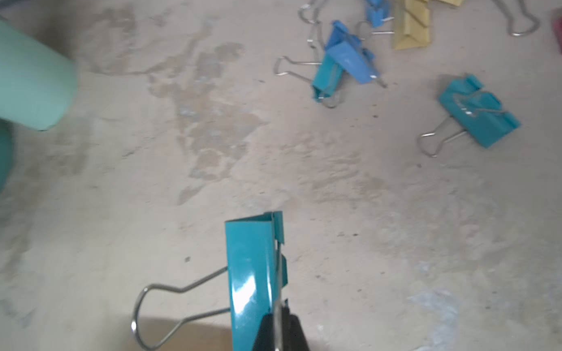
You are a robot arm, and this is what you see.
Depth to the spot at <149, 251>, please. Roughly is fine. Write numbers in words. twenty-eight centimetres
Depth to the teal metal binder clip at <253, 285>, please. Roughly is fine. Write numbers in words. nine centimetres
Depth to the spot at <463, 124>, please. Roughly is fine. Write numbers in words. twenty-one centimetres
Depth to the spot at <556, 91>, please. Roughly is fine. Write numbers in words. twenty centimetres
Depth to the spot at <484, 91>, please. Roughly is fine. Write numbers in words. twenty-one centimetres
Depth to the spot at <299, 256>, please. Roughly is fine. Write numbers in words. twenty-four centimetres
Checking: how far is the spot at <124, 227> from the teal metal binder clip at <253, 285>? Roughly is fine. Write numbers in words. twenty-seven centimetres
